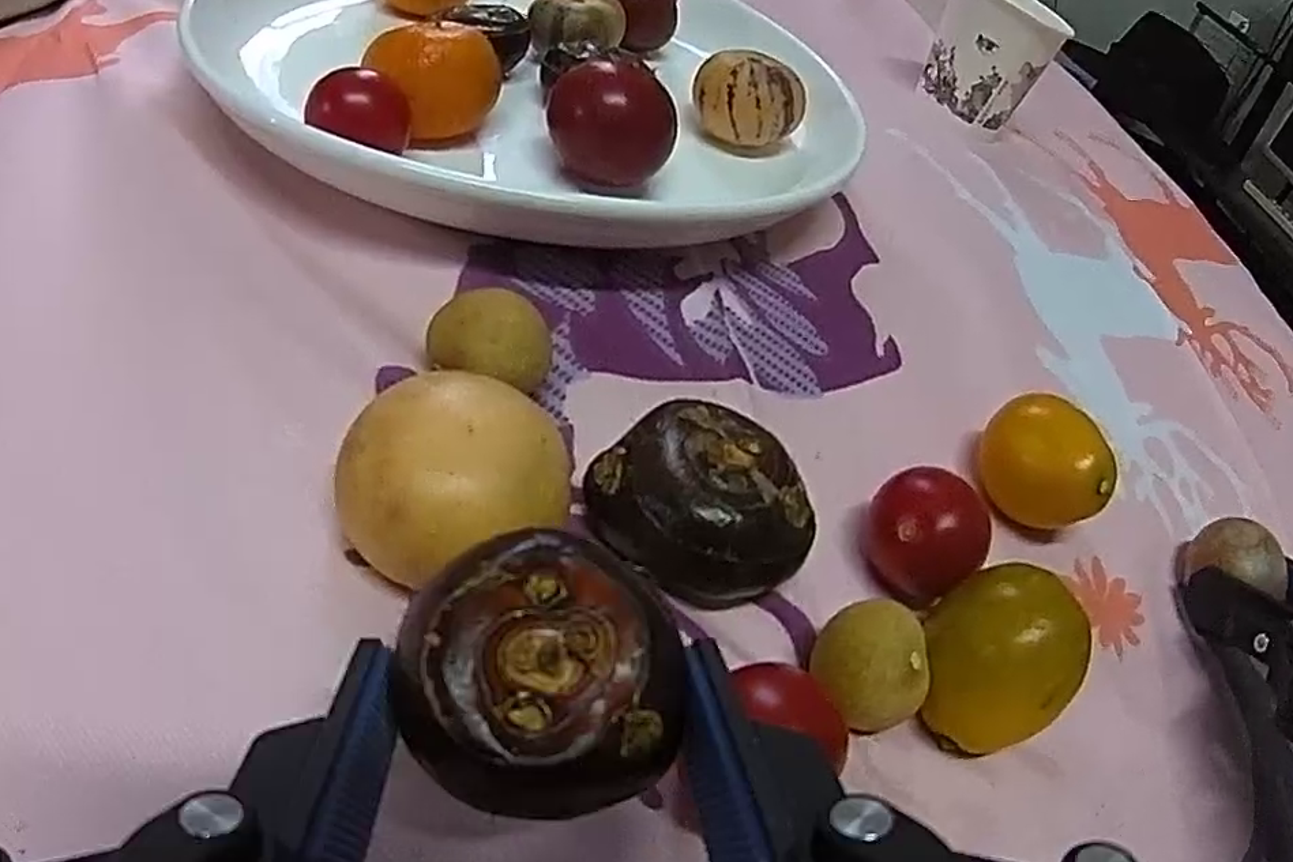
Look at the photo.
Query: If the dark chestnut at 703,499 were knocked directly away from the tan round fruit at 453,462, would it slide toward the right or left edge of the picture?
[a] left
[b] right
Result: b
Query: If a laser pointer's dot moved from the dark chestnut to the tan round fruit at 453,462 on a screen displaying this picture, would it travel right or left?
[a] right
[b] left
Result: b
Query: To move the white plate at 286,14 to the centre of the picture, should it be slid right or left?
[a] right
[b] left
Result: a
